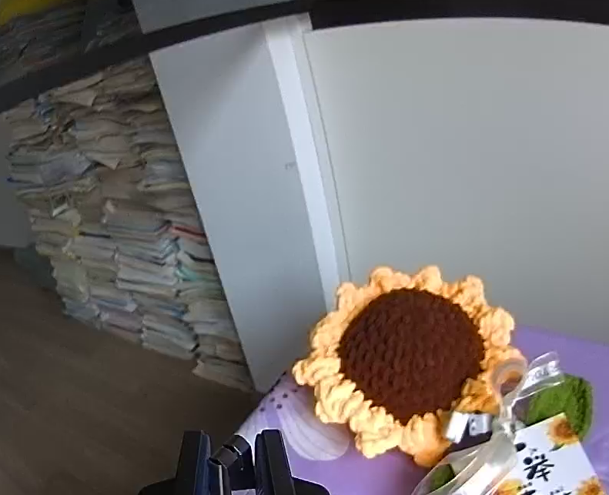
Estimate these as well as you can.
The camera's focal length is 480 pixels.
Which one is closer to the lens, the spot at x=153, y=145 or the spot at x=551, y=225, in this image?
the spot at x=551, y=225
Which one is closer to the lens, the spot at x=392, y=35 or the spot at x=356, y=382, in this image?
the spot at x=356, y=382
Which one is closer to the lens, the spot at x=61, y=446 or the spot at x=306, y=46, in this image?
the spot at x=306, y=46
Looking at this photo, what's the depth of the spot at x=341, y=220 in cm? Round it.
80 cm
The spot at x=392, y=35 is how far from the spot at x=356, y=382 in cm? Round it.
45 cm
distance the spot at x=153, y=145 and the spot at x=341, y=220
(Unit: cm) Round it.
43 cm
